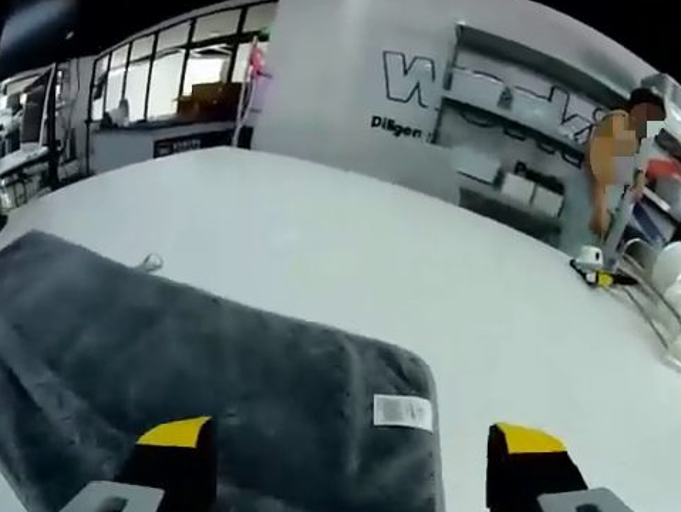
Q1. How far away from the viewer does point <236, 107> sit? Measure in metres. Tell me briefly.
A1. Somewhere near 2.71 m.

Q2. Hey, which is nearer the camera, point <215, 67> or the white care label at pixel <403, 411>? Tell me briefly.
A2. The white care label at pixel <403, 411>, I think.

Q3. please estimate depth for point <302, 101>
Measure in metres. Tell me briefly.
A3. Depth: 2.54 m.

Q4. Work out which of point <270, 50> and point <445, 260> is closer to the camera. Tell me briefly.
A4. Closer: point <445, 260>

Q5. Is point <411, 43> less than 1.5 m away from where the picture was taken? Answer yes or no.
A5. no

